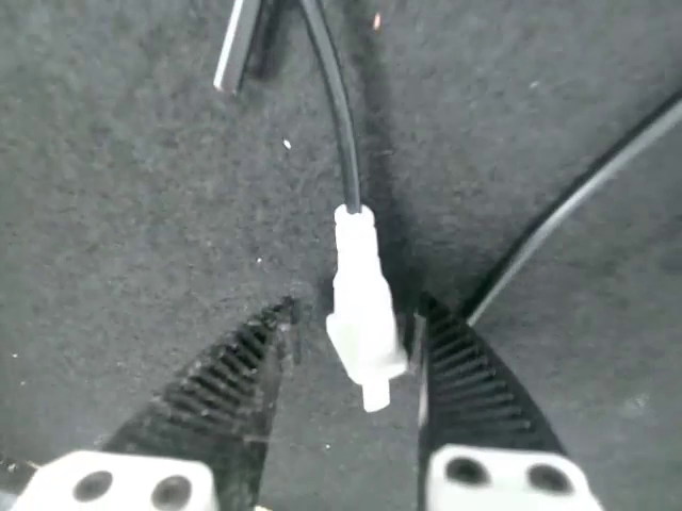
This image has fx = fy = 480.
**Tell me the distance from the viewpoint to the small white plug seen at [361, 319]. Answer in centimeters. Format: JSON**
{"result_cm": 11.1}

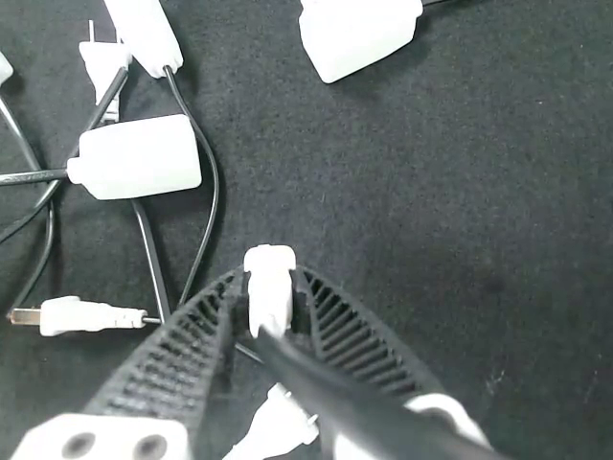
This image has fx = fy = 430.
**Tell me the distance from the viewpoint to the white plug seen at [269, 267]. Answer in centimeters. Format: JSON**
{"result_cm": 12.9}

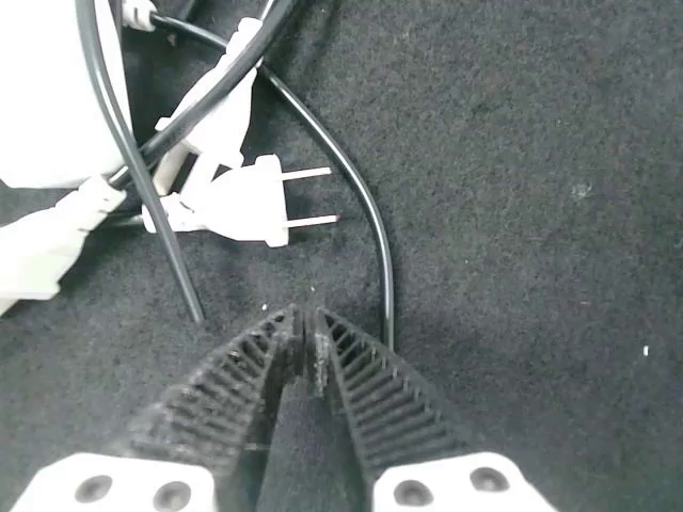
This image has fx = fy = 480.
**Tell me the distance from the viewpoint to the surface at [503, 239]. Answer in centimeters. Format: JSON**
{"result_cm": 13.6}

